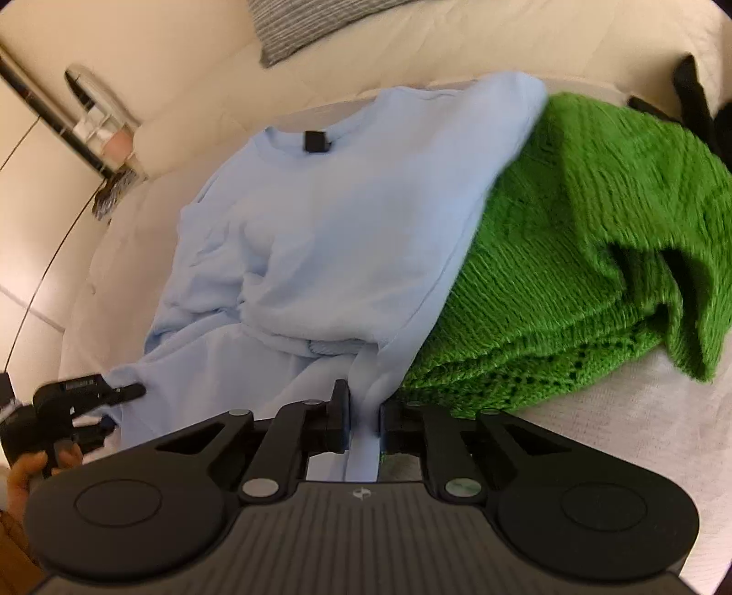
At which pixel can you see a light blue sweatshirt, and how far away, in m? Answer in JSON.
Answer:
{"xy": [343, 219], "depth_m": 0.193}

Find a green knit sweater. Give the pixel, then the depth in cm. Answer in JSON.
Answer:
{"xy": [594, 229], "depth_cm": 11.1}

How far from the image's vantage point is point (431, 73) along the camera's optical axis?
298 millimetres

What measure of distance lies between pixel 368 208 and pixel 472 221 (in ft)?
0.19

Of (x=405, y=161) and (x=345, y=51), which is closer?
(x=405, y=161)

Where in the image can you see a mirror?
(90,105)

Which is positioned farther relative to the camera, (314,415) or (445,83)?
(445,83)

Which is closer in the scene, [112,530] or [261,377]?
[112,530]

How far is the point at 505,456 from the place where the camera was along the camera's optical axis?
67 mm

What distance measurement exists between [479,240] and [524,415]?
0.298ft

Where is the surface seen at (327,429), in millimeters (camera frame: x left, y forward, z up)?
(9, 95, -32)

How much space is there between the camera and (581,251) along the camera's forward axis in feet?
0.40

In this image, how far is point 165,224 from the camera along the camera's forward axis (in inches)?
20.42

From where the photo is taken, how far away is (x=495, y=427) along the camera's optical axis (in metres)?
0.08

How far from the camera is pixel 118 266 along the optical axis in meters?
0.62

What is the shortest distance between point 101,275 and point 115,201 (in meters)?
0.82

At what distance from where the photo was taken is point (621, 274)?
12.1 cm

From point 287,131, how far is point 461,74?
0.23 metres

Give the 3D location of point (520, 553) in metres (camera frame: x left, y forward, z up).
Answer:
(-0.025, 0.040, -0.037)

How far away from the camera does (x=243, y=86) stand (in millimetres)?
479

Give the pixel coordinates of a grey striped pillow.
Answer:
(292, 23)
